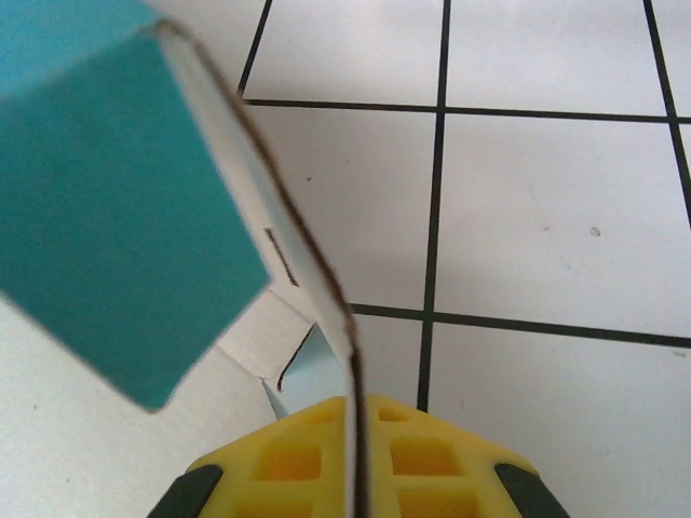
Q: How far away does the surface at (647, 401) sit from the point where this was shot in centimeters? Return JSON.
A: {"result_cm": 14.0}
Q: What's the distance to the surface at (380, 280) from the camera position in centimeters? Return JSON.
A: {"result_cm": 16.6}
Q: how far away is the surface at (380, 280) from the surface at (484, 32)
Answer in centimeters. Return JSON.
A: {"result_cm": 14.5}
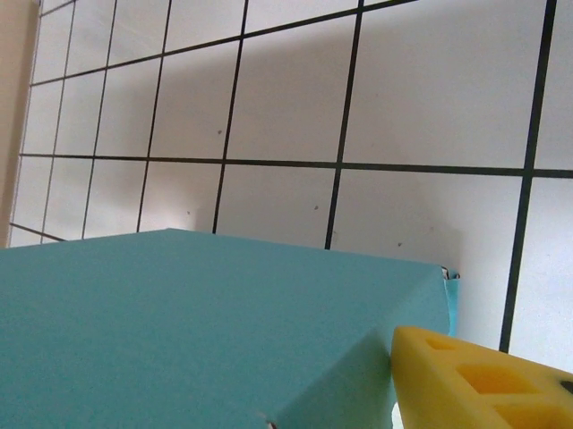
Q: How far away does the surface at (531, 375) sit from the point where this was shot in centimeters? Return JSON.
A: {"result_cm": 6.4}
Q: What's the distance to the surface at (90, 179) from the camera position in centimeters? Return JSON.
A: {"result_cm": 39.1}
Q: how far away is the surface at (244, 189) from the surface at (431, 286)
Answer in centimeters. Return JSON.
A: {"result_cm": 15.9}
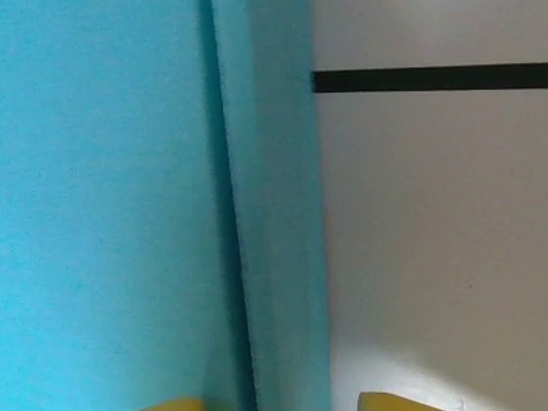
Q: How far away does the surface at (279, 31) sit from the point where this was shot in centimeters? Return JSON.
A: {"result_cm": 8.7}
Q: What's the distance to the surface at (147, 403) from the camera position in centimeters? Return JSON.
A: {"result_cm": 10.2}
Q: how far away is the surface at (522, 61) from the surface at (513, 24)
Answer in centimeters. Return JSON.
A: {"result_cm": 0.6}
